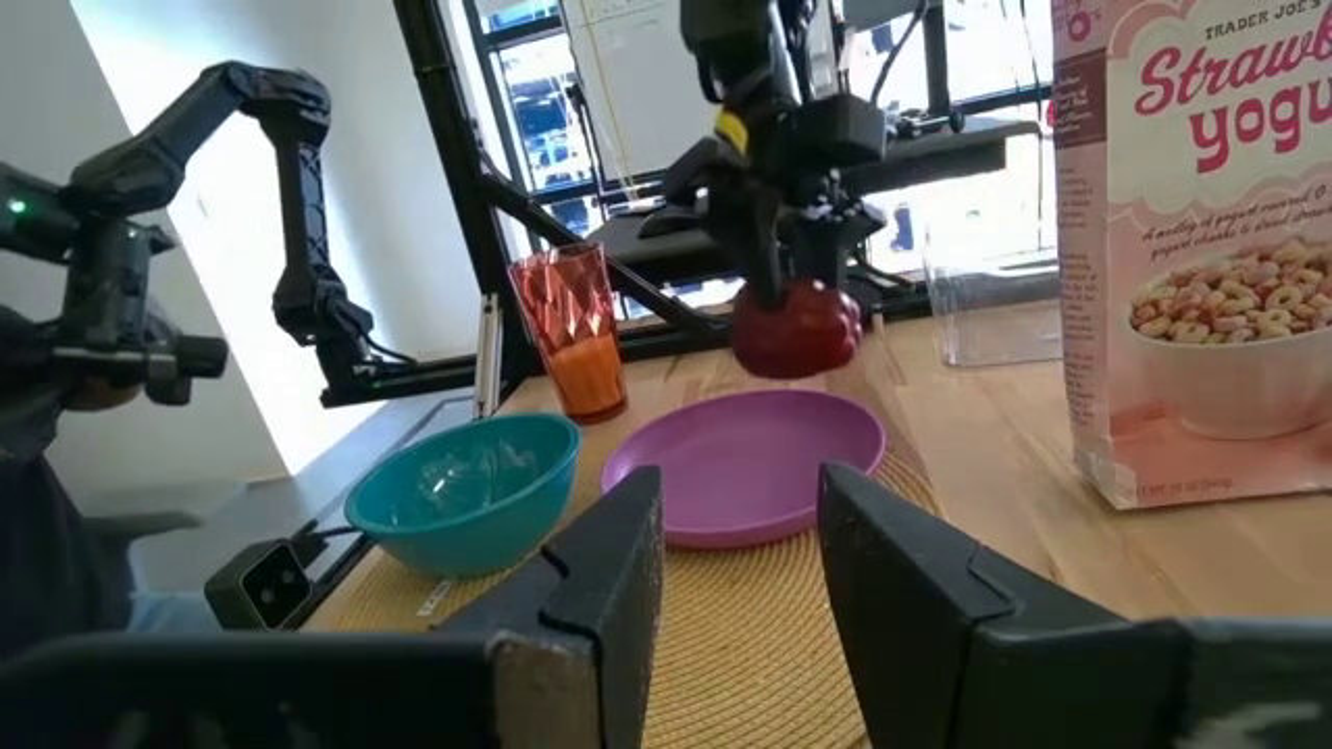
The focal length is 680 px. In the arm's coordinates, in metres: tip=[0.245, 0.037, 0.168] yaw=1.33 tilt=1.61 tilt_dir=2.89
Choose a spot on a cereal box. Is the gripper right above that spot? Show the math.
Cereal box: at (1191, 75)
Where the gripper would land: below the image
Error right in the image ≈ 0.217 m
Error up in the image ≈ 0.211 m
Image right, in the arm's axes = (cos(yaw), sin(yaw)) = (cos(1.33), sin(1.33)) = (0.238, 0.971)
Image up, in the arm's axes = (-sin(yaw), cos(yaw)) = (-0.971, 0.238)
Move = error right × image right + error up × image up = 0.217 × (0.238, 0.971) + 0.211 × (-0.971, 0.238) = (-0.153, 0.261) m
Target = tip + move = (0.245, 0.037) + (-0.153, 0.261) = (0.092, 0.298) m
Length of the move = √((-0.153)² + 0.261²) = 0.303 m
Lined up (within 0.02 m)? 0.303 ≥ 0.02, so no
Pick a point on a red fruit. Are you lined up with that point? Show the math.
Red fruit: at (793, 342)
Where the gripper would land: below the image
Error right in the image ≈ 0.048 m
Error up in the image ≈ 0.316 m
Image right, in the arm's axes = (cos(yaw), sin(yaw)) = (cos(1.33), sin(1.33)) = (0.238, 0.971)
Image up, in the arm's axes = (-sin(yaw), cos(yaw)) = (-0.971, 0.238)
Move = error right × image right + error up × image up = 0.048 × (0.238, 0.971) + 0.316 × (-0.971, 0.238) = (-0.295, 0.122) m
Target = tip + move = (0.245, 0.037) + (-0.295, 0.122) = (-0.050, 0.159) m
Length of the move = √((-0.295)² + 0.122²) = 0.319 m
Lined up (within 0.02 m)? 0.319 ≥ 0.02, so no
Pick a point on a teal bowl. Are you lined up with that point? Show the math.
Teal bowl: at (431, 485)
Where the gripper would land: below the image
Error right in the image ≈ -0.219 m
Error up in the image ≈ 0.339 m
Image right, in the arm's axes = (cos(yaw), sin(yaw)) = (cos(1.33), sin(1.33)) = (0.238, 0.971)
Image up, in the arm's axes = (-sin(yaw), cos(yaw)) = (-0.971, 0.238)
Move = error right × image right + error up × image up = -0.219 × (0.238, 0.971) + 0.339 × (-0.971, 0.238) = (-0.381, -0.132) m
Target = tip + move = (0.245, 0.037) + (-0.381, -0.132) = (-0.136, -0.095) m
Length of the move = √((-0.381)² + (-0.132)²) = 0.403 m
Lined up (within 0.02 m)? 0.403 ≥ 0.02, so no
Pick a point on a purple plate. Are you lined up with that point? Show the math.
Purple plate: at (741, 446)
Where the gripper would land: below the image
Error right in the image ≈ 0.004 m
Error up in the image ≈ 0.376 m
Image right, in the arm's axes = (cos(yaw), sin(yaw)) = (cos(1.33), sin(1.33)) = (0.238, 0.971)
Image up, in the arm's axes = (-sin(yaw), cos(yaw)) = (-0.971, 0.238)
Move = error right × image right + error up × image up = 0.004 × (0.238, 0.971) + 0.376 × (-0.971, 0.238) = (-0.364, 0.093) m
Target = tip + move = (0.245, 0.037) + (-0.364, 0.093) = (-0.119, 0.130) m
Length of the move = √((-0.364)² + 0.093²) = 0.376 m
Lined up (within 0.02 m)? 0.376 ≥ 0.02, so no
